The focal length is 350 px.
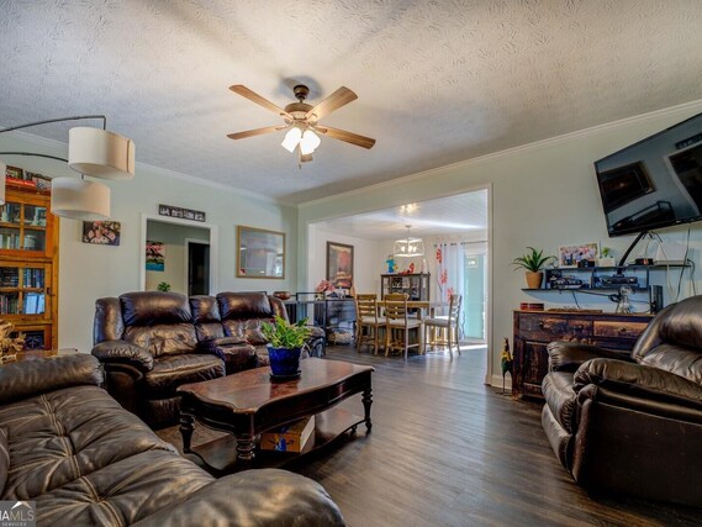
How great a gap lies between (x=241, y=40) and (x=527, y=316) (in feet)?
10.5

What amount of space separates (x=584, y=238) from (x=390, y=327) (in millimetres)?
3135

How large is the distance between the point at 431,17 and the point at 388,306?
14.1ft

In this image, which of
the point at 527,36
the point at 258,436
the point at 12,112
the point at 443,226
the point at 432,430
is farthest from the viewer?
the point at 443,226

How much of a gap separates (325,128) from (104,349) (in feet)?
7.65

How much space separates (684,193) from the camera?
2562 mm

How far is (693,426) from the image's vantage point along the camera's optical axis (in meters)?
1.58

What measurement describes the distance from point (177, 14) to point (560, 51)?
232 centimetres

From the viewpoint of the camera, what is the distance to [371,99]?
9.25 feet

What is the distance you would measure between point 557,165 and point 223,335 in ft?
12.6

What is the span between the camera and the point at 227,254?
5.34 m

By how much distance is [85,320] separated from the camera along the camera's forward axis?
3.94 m

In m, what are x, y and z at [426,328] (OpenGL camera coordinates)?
(1.29, -1.12, -6.04)

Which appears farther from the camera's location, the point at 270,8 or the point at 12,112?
the point at 12,112

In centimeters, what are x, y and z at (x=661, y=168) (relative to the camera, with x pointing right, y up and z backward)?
(234, 71, -264)

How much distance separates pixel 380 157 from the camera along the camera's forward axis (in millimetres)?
4058

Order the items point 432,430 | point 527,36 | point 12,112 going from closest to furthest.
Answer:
point 527,36
point 432,430
point 12,112

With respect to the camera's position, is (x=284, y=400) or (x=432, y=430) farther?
(x=432, y=430)

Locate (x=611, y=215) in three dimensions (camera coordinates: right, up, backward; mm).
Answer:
(2290, 423, -3087)

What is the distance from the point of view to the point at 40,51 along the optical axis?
2.29 m

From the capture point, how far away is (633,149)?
2814mm

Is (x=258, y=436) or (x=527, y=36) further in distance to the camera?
(x=527, y=36)

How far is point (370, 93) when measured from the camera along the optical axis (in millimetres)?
2734
